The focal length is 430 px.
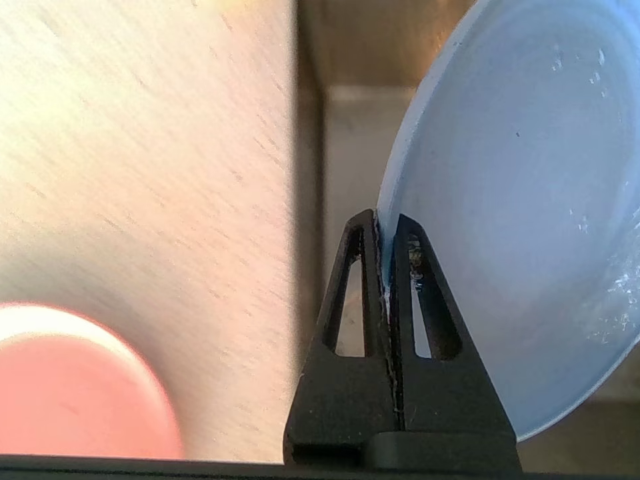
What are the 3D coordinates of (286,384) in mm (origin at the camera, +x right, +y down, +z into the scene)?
(-24, 103, 310)

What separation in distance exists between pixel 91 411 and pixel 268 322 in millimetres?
138

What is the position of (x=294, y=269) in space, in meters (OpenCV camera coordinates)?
(-0.018, 0.021, 0.312)

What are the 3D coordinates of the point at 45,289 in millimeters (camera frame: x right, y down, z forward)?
(-193, 35, 311)

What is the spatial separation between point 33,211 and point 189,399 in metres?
0.172

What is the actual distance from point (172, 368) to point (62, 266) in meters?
0.106

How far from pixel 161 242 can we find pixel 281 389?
0.135m

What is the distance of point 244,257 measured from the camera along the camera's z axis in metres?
0.310

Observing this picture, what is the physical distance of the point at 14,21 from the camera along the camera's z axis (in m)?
0.314

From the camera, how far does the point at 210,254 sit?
31.0 cm

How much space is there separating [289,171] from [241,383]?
15.6 cm

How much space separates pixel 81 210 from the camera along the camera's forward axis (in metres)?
0.311

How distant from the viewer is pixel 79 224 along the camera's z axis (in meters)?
0.311

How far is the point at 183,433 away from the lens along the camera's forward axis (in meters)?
0.314

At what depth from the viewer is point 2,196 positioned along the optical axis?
1.023 feet

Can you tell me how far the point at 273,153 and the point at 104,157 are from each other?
119mm

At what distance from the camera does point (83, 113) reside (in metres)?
0.312

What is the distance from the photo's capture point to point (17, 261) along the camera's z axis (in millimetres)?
311
